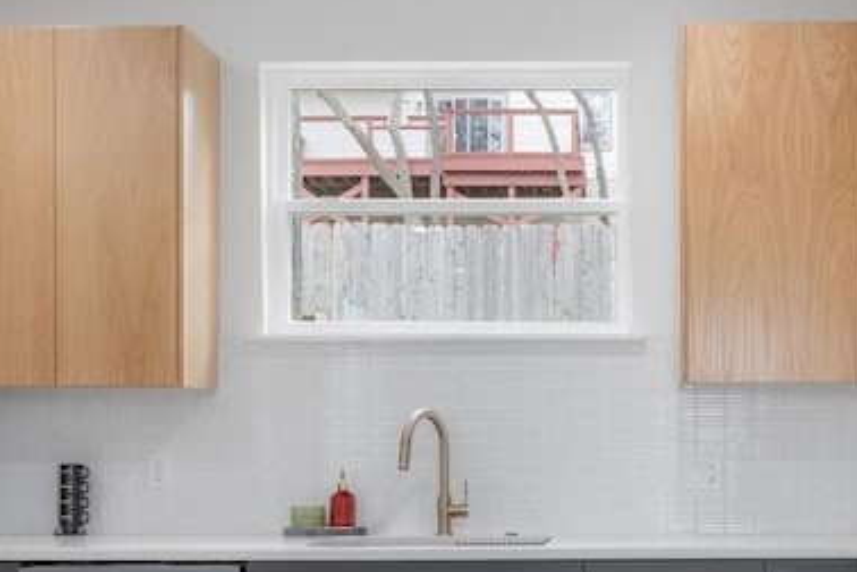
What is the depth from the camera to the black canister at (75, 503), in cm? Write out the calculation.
Opposite edges: (74, 462), (73, 536)
Actual size across the view ≈ 22.1 cm
Apparent size = √((74 - 73)² + (536 - 462)²) = 74 px
Focal length ≈ 1250 px
Depth = focal length · actual size / apparent size = 1250 · 22.1 / 74 = 373.3 cm
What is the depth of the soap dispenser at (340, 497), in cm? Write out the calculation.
Opposite edges: (342, 472), (342, 529)
Actual size across the view ≈ 17.1 cm
Apparent size = 529 - 472 = 57 px
Depth = focal length · actual size / apparent size = 1250 · 17.1 / 57 = 375.0 cm
